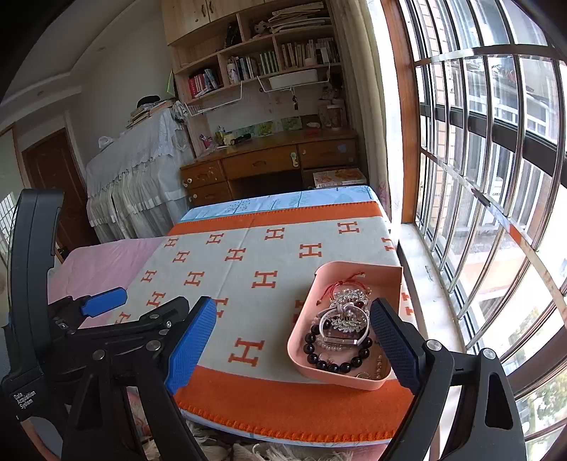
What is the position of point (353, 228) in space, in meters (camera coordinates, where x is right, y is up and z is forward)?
(0.140, 0.035, 0.491)

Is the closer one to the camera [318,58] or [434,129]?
[434,129]

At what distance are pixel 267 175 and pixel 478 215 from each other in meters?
1.199

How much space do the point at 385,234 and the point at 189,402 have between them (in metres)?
0.491

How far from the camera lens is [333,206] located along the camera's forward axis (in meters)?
0.588

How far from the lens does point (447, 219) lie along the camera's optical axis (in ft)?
2.313

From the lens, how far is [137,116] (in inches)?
51.07

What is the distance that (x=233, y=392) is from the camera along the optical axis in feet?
0.795

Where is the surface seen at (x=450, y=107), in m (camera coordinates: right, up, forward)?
(0.523, 0.449, 0.469)

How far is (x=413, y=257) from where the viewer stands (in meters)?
0.861

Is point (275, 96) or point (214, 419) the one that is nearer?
point (214, 419)

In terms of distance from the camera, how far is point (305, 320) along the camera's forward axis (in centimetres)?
29.4

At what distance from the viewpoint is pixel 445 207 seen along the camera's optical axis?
699mm

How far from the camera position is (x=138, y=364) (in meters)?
0.055

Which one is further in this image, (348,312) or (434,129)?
(434,129)

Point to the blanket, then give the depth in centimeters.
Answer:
[269, 276], 41.9 centimeters

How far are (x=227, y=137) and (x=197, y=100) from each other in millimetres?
417

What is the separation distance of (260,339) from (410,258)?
31.24 inches
